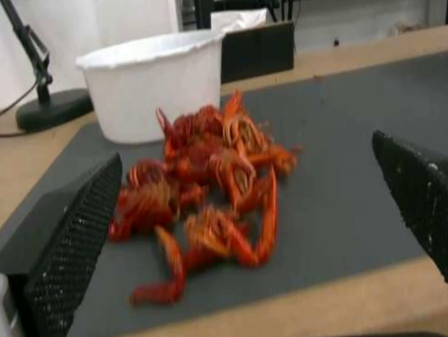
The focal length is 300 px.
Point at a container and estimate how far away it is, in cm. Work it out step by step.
Location: (169, 71)
Opposite edges: (91, 100), (220, 76)
Size in the image = sqrt((220 - 91)^2 + (100 - 76)^2) = 131 px
Real size: about 18.1 cm
Depth = focal length * real size / size in the image = 300 * 18.1 / 131 = 41.5 cm
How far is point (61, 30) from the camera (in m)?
0.733
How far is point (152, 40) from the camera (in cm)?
57.1
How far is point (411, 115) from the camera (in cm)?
36.2
